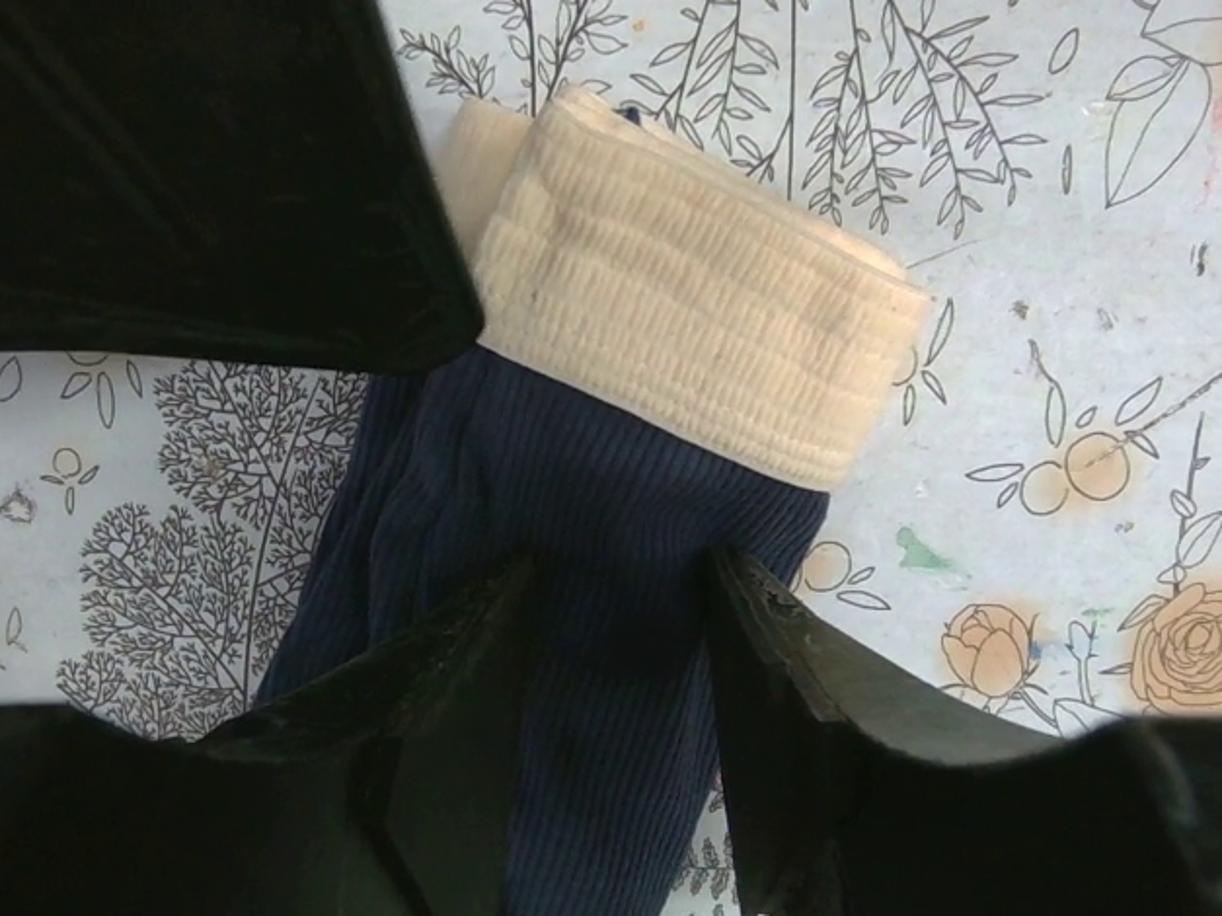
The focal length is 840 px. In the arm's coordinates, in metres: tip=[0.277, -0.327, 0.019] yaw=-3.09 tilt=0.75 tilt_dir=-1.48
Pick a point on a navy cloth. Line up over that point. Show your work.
Navy cloth: pixel (505, 466)
Spot straight below the gripper: (615, 572)
Error right in the picture ≈ -0.017 m
Error up in the picture ≈ 0.020 m
Picture right, in the arm's axes = (cos(yaw), sin(yaw)) = (cos(-3.09), sin(-3.09)) = (-0.999, -0.052)
Picture up, in the arm's axes = (-sin(yaw), cos(yaw)) = (0.052, -0.999)
Move = error right × picture right + error up × picture up = -0.017 × (-0.999, -0.052) + 0.020 × (0.052, -0.999) = (0.018, -0.019) m
Target = tip + move = (0.277, -0.327) + (0.018, -0.019) = (0.295, -0.346) m
Distance to move = √(0.018² + (-0.019)²) = 0.026 m
Lined up already (within 0.02 m)? 0.026 ≥ 0.02, so no
